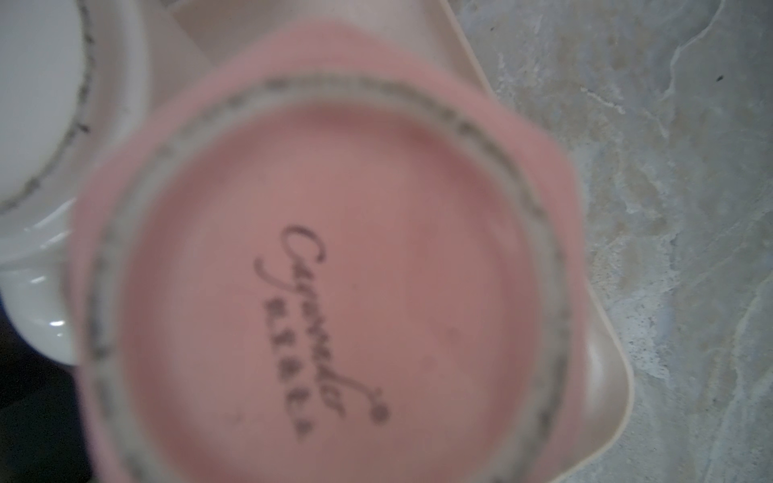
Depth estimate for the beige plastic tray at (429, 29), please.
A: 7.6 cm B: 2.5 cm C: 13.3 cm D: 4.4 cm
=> C
